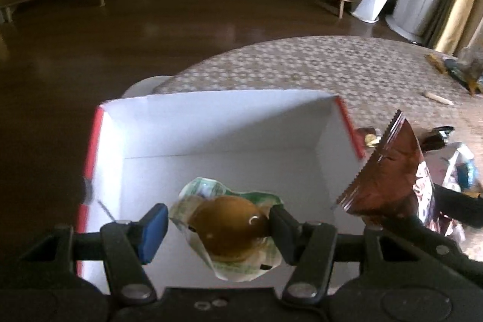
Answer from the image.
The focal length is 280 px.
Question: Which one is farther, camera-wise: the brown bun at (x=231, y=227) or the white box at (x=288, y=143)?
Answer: the white box

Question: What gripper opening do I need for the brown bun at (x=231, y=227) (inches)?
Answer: 1.3 in

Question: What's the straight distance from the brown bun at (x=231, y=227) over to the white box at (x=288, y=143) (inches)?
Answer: 10.6 in

